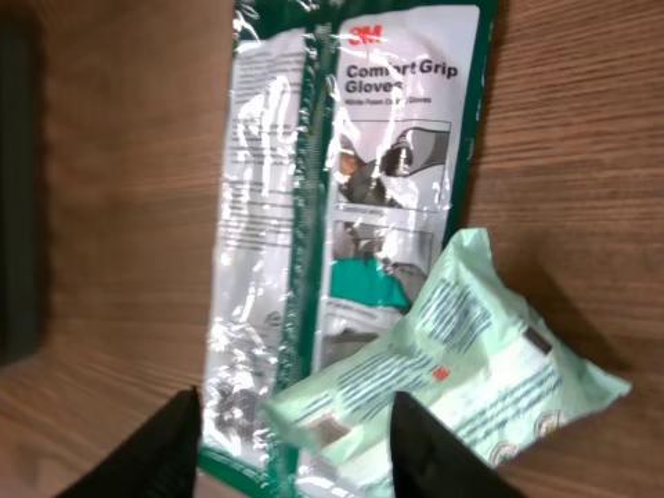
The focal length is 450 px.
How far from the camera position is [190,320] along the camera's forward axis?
11.42 inches

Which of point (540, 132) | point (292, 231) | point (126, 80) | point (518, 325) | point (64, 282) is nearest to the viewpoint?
point (518, 325)

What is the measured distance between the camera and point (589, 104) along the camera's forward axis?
17.9 cm

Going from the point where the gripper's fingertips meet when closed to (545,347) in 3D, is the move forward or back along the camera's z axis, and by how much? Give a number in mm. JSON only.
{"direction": "forward", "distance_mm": 66}

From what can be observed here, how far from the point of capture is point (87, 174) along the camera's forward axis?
0.34 meters

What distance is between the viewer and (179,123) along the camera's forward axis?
29.0 centimetres

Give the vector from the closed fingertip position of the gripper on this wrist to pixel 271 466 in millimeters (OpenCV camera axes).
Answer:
(-25, 84, 147)

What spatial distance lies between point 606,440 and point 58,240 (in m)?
0.40

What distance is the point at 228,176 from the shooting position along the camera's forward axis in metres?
0.26

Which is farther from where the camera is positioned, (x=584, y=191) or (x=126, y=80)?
(x=126, y=80)

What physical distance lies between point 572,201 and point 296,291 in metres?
0.13

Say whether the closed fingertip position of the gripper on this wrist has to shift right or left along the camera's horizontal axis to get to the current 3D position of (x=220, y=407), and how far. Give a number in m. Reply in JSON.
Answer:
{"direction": "left", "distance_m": 0.058}

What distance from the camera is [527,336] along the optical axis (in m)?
0.16

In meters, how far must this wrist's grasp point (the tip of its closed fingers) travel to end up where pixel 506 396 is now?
0.10

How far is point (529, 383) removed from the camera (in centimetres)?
16.1

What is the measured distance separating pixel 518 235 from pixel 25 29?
17.86 inches

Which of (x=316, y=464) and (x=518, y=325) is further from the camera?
(x=316, y=464)

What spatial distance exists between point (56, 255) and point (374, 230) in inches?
12.02

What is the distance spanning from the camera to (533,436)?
0.16 m

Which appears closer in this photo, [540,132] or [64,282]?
[540,132]

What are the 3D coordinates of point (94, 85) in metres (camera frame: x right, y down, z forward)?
(-0.187, -0.129, 0.336)

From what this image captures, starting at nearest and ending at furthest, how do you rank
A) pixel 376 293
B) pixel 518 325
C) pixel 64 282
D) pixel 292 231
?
1. pixel 518 325
2. pixel 376 293
3. pixel 292 231
4. pixel 64 282

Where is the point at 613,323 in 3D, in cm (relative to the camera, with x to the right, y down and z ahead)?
(10.6, 2.8, 17.8)

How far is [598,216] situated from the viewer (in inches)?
7.06

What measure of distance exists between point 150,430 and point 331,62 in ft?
0.64

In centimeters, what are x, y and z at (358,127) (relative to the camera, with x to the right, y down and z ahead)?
(1.2, -5.7, 21.3)

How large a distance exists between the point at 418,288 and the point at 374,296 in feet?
0.07
